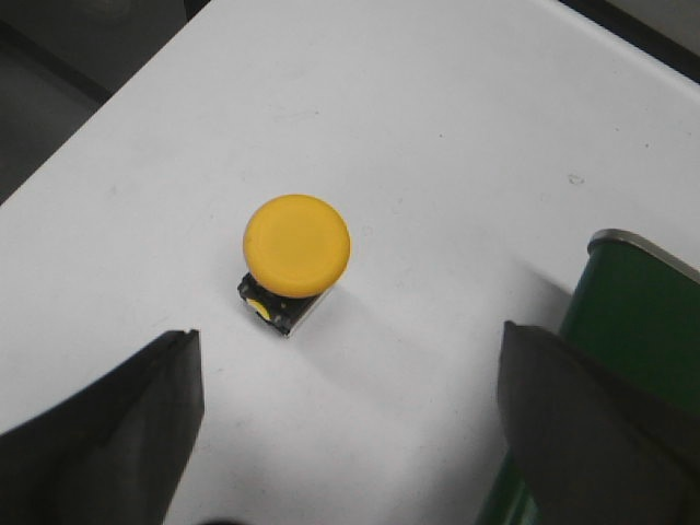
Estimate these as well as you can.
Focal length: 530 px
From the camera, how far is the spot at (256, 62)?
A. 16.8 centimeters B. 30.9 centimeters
B
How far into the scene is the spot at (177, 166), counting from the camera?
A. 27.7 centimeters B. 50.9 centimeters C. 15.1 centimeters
A
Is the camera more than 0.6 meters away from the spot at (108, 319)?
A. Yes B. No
B
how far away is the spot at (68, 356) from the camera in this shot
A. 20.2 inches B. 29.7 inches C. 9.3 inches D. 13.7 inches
C
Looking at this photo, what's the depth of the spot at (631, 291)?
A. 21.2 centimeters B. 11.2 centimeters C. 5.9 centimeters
A
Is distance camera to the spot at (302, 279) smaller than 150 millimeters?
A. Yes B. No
B
